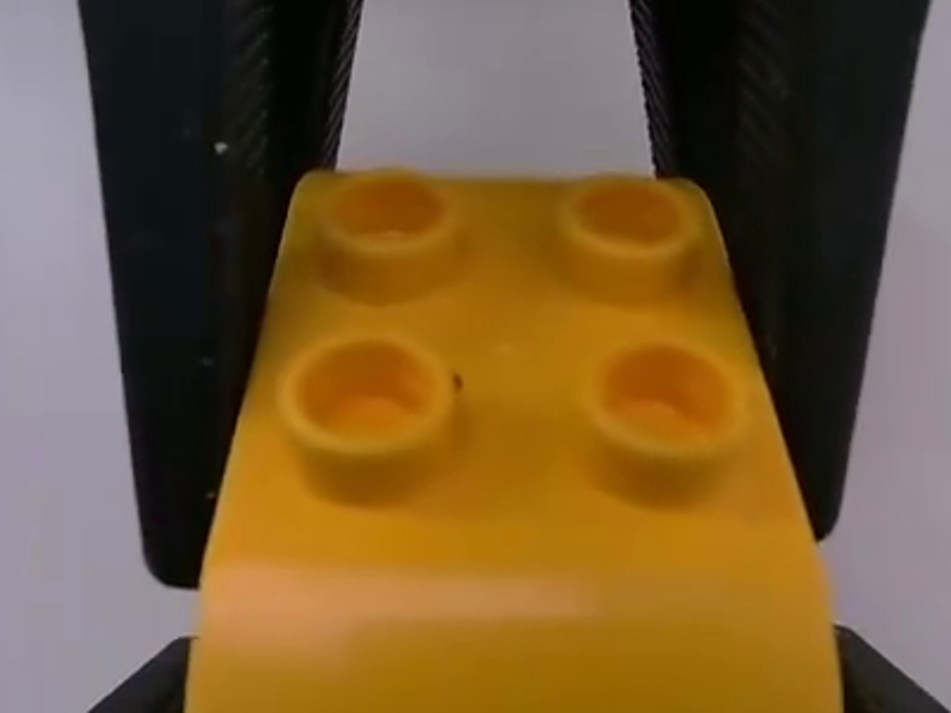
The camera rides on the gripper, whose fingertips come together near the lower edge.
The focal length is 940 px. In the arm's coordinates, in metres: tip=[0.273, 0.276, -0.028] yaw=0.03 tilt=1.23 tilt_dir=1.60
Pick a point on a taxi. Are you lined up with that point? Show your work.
Taxi: at (514, 502)
Where the gripper would land, going straight down: (511, 687)
Error right in the image ≈ 0.001 m
Error up in the image ≈ -0.011 m (measured in the arm's xy plane; from this camera angle, the point appears above the landing spot)
Image right, in the arm's axes = (cos(yaw), sin(yaw)) = (cos(0.03), sin(0.03)) = (1.000, 0.030)
Image up, in the arm's axes = (-sin(yaw), cos(yaw)) = (-0.030, 1.000)
Move = error right × image right + error up × image up = 0.001 × (1.000, 0.030) + (-0.011) × (-0.030, 1.000) = (0.001, -0.011) m
Target = tip + move = (0.273, 0.276) + (0.001, -0.011) = (0.274, 0.265) m
Length of the move = √(0.001² + (-0.011)²) = 0.011 m
Lined up (within 0.02 m)? 0.011 < 0.02, so yes
